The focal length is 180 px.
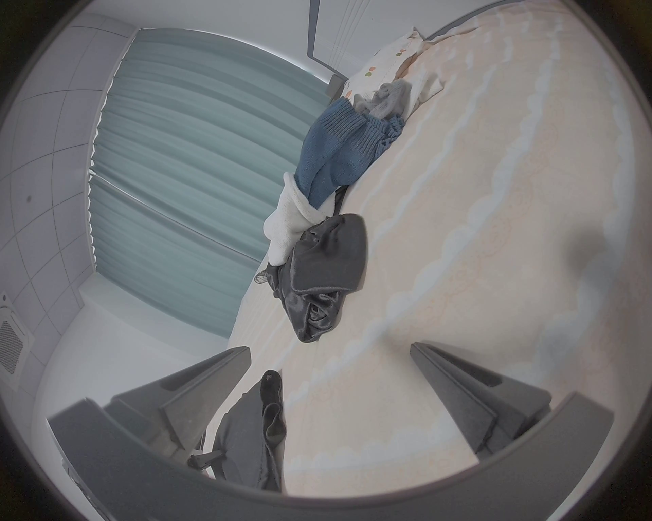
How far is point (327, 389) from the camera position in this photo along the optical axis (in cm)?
13.7

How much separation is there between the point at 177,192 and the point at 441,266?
1.966 m

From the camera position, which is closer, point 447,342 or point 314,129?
point 447,342

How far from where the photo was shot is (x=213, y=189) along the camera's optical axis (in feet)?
4.359

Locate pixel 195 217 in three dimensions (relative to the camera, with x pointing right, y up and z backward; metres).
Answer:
(-1.242, 0.419, -1.423)

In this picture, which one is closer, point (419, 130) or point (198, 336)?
point (419, 130)

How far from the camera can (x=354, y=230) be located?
21.2 centimetres

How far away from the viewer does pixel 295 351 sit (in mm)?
220

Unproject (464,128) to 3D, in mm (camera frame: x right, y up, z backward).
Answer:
(132, 126, -114)

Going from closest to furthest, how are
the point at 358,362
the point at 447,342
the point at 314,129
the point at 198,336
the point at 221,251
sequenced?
the point at 447,342 < the point at 358,362 < the point at 314,129 < the point at 221,251 < the point at 198,336

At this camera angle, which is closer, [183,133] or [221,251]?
[183,133]

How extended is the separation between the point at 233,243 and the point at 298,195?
162.6 centimetres

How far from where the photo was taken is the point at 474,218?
0.090 metres

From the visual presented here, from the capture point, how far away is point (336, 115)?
0.233 meters

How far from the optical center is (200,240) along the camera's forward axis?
1.553 metres

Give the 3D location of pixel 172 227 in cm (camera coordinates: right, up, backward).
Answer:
(-155.6, 34.5, -142.3)

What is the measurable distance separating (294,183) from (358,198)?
10.4 centimetres

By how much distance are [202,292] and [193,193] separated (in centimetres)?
119.6

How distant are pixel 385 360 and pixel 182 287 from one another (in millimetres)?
2526

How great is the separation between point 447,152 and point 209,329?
3063mm

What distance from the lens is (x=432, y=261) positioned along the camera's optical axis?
0.354 ft

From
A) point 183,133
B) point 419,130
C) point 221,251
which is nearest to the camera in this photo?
point 419,130

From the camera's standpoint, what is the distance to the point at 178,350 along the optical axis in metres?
1.807
